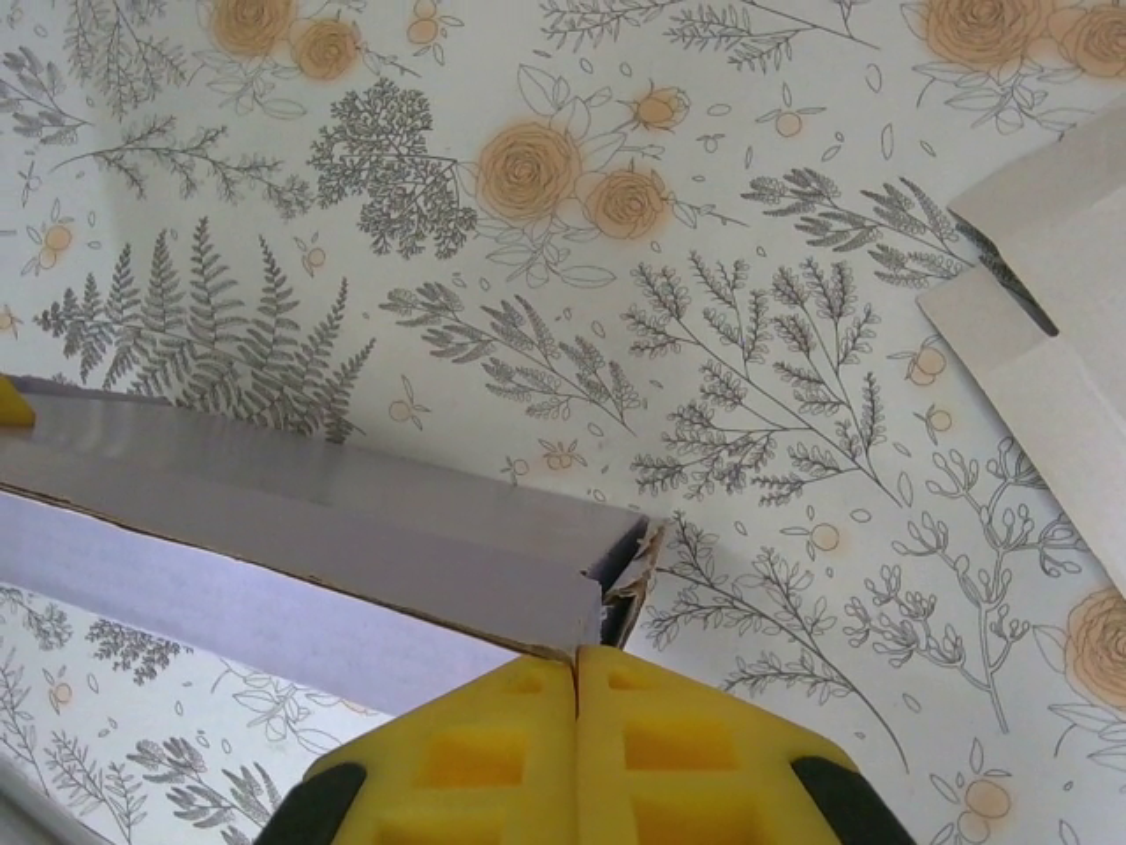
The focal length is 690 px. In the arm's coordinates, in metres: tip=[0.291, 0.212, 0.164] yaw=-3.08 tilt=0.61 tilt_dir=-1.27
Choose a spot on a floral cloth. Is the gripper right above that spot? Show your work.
Floral cloth: pixel (604, 250)
Where the gripper would land: (643, 585)
Offset right in the image: about -0.011 m
Offset up in the image: about 0.122 m
Image right, in the arm's axes = (cos(yaw), sin(yaw)) = (cos(-3.08), sin(-3.08)) = (-0.998, -0.062)
Image up, in the arm's axes = (-sin(yaw), cos(yaw)) = (0.062, -0.998)
Move = offset right * image right + offset up * image up = -0.011 * (-0.998, -0.062) + 0.122 * (0.062, -0.998) = (0.019, -0.121) m
New position = tip + move = (0.291, 0.212) + (0.019, -0.121) = (0.310, 0.091) m
Length of the move = sqrt(0.019^2 + (-0.121)^2) = 0.122 m
Lined up (within 0.02 m)? 0.122 >= 0.02, so no
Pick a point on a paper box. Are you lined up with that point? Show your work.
Paper box: pixel (1049, 368)
Where the gripper would land: (643, 585)
Offset right in the image: about 0.129 m
Offset up in the image: about 0.066 m
Image right, in the arm's axes = (cos(yaw), sin(yaw)) = (cos(-3.08), sin(-3.08)) = (-0.998, -0.062)
Image up, in the arm's axes = (-sin(yaw), cos(yaw)) = (0.062, -0.998)
Move = offset right * image right + offset up * image up = 0.129 * (-0.998, -0.062) + 0.066 * (0.062, -0.998) = (-0.125, -0.074) m
New position = tip + move = (0.291, 0.212) + (-0.125, -0.074) = (0.166, 0.138) m
Length of the move = sqrt((-0.125)^2 + (-0.074)^2) = 0.145 m
Lined up (within 0.02 m)? 0.145 >= 0.02, so no
